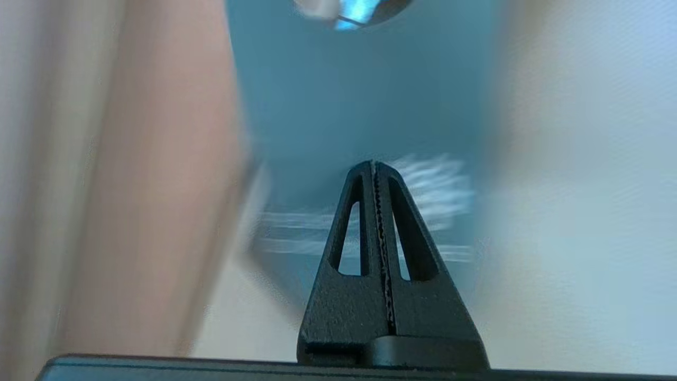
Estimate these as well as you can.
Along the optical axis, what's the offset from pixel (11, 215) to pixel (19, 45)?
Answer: -73 millimetres
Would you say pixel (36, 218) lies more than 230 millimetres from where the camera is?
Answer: Yes
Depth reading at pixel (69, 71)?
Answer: 364 millimetres
